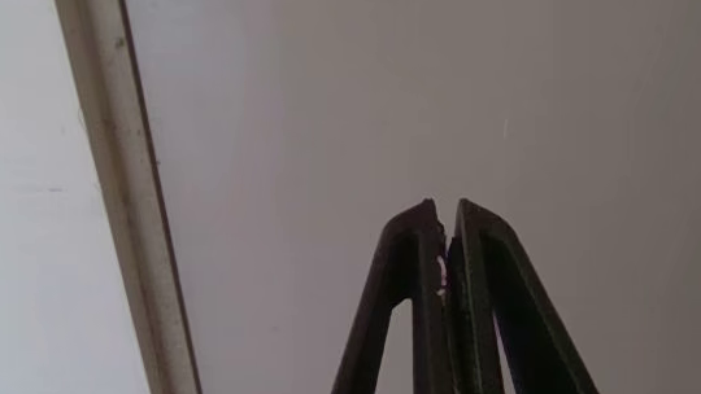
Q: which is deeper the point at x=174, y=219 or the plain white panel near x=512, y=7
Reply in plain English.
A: When the point at x=174, y=219 and the plain white panel near x=512, y=7 are compared by camera distance, the farther is the point at x=174, y=219.
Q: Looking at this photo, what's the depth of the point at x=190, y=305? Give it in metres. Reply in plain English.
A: The range from the camera to the point at x=190, y=305 is 0.722 m.
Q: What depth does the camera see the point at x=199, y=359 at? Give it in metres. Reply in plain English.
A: The depth of the point at x=199, y=359 is 0.758 m.
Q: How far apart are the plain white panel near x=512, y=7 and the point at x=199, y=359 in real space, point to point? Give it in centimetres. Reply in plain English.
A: Straight-line distance, the plain white panel near x=512, y=7 to the point at x=199, y=359: 41.4 cm.
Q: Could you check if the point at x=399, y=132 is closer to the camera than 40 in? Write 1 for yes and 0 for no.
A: 1
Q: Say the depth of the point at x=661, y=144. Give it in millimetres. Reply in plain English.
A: Seen from the camera, the point at x=661, y=144 lies at a depth of 596 mm.
